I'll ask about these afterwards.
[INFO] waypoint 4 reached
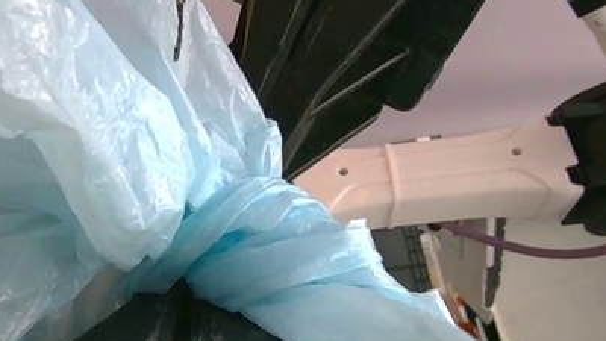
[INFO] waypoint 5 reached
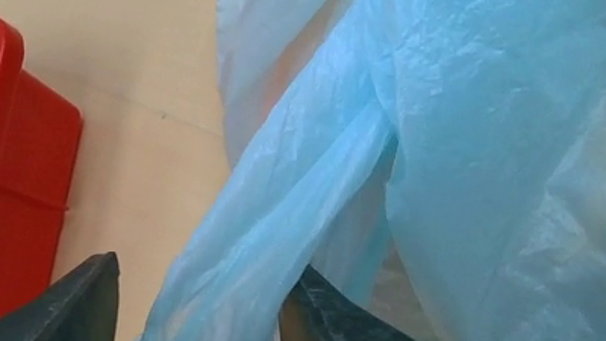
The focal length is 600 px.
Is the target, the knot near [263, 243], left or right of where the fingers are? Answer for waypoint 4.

right

